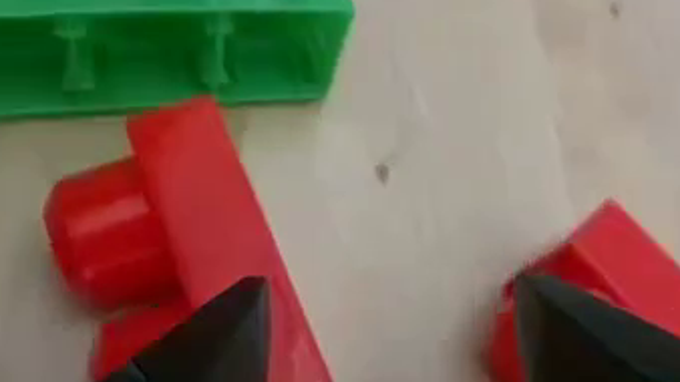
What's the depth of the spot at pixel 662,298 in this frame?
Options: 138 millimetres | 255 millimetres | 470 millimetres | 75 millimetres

138 millimetres

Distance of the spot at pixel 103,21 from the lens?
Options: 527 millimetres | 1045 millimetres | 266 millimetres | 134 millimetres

134 millimetres

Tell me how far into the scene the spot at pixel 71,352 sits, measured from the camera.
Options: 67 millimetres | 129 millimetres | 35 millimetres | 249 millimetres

129 millimetres

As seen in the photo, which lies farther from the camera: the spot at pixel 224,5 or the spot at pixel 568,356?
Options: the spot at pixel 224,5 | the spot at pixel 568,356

the spot at pixel 224,5

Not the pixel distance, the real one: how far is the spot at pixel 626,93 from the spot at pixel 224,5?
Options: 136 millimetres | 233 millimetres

136 millimetres

